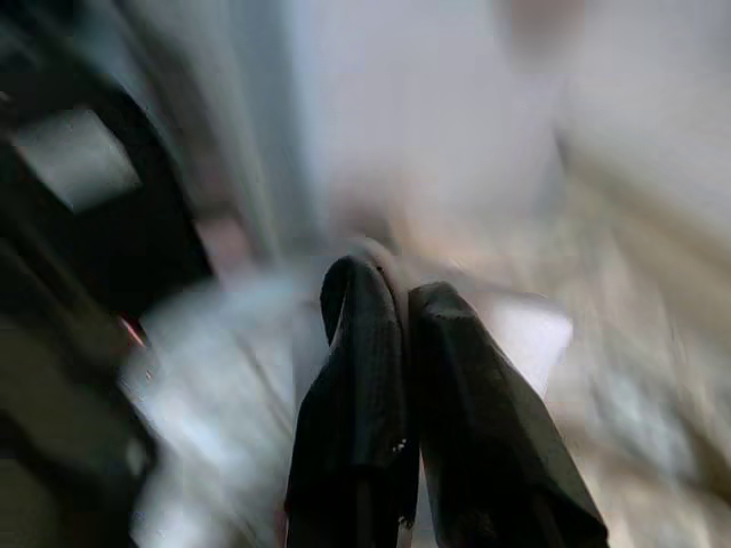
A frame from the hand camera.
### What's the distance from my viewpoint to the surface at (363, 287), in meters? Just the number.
0.082

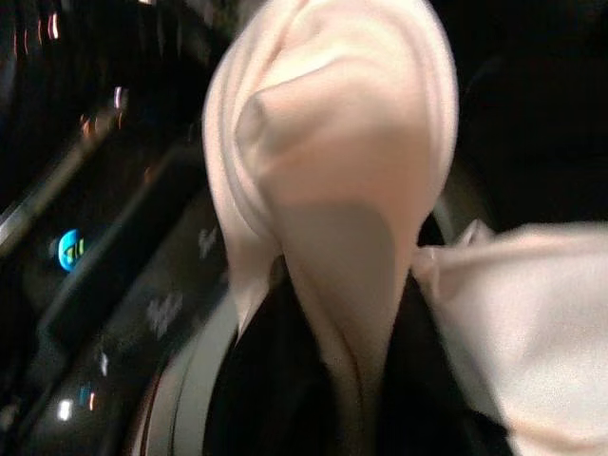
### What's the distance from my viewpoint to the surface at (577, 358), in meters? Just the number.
0.074

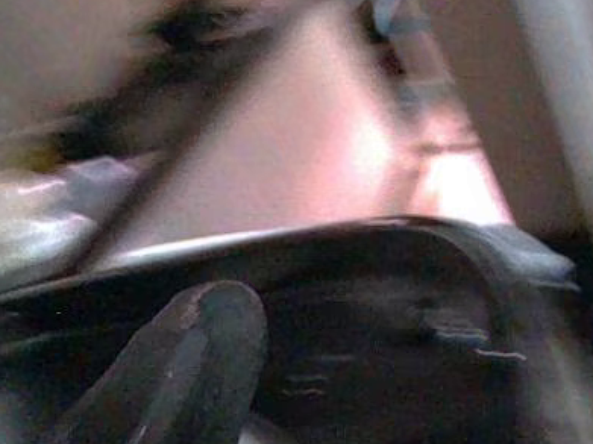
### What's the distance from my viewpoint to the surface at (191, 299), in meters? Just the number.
0.088

